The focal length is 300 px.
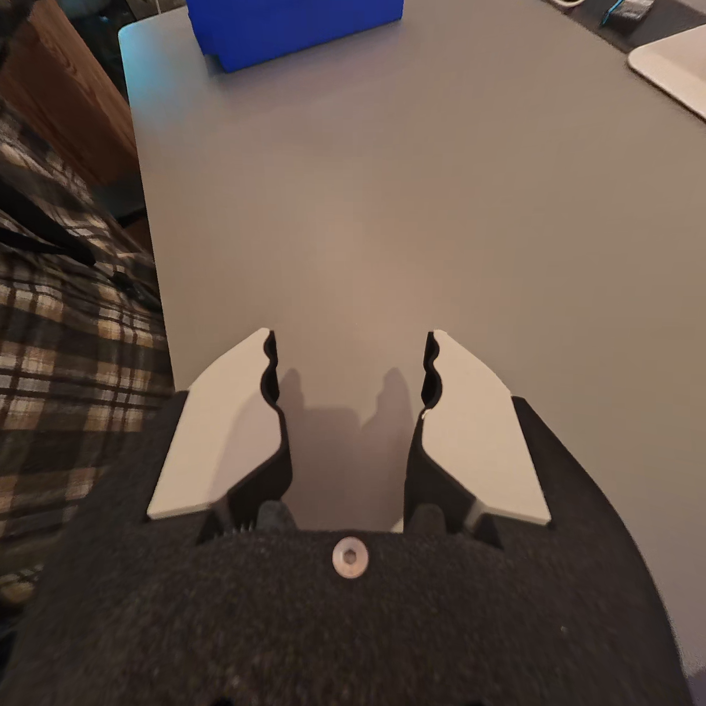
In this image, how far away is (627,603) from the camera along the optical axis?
0.157ft

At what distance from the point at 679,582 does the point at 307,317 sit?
0.29 m

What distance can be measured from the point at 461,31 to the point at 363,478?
572 mm

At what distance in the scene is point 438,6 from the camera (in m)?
0.43

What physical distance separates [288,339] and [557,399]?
20.9cm

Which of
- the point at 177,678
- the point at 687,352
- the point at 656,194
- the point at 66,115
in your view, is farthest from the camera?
the point at 66,115

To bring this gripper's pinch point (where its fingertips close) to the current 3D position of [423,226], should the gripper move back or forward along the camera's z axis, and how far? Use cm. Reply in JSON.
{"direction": "forward", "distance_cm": 13.8}

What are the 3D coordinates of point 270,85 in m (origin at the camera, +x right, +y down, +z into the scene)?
(-0.111, -0.358, 0.396)

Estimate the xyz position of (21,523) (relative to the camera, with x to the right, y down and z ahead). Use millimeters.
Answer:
(-207, 106, 185)

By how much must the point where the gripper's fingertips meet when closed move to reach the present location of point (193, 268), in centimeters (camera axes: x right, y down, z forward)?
(-15.6, -7.4, 14.7)

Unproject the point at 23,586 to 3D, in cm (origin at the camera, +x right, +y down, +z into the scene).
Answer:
(-20.6, 14.6, 18.5)

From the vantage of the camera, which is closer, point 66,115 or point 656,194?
point 656,194

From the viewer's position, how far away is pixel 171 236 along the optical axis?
310mm

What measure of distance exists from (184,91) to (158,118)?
61mm

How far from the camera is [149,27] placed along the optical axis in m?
0.50

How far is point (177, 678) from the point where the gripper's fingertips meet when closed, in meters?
0.12

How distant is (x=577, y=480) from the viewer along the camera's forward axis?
6.6cm

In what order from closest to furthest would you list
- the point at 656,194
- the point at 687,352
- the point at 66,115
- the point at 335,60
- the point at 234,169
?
the point at 687,352 < the point at 656,194 < the point at 234,169 < the point at 335,60 < the point at 66,115

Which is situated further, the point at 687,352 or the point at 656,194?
the point at 656,194

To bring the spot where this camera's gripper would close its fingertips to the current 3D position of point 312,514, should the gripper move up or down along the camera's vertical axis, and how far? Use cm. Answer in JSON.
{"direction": "down", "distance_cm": 11.8}

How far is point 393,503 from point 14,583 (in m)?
0.24

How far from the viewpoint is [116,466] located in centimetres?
6.7

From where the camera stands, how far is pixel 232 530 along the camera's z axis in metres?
0.07

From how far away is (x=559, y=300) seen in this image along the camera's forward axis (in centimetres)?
23.8

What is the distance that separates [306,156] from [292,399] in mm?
280

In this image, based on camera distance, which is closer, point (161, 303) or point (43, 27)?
point (161, 303)

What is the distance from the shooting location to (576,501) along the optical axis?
0.06 m
